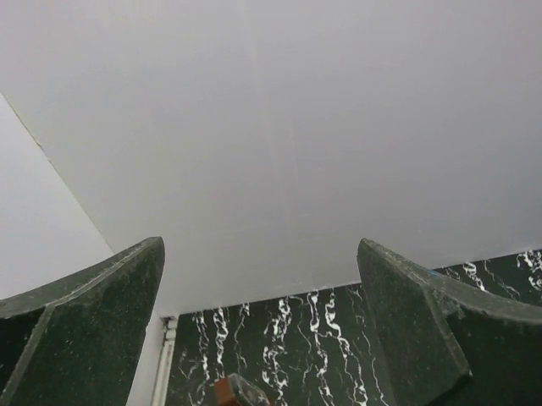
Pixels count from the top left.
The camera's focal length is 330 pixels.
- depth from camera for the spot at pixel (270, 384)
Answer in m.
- 0.670 m.
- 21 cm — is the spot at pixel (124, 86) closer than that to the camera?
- Nope.
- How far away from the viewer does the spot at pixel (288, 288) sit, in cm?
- 82.5 cm.
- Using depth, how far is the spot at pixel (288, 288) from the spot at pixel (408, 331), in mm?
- 746 mm.
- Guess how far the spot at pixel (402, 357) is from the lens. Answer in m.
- 0.103 m.
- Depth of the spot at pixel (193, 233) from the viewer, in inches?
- 27.8 in.
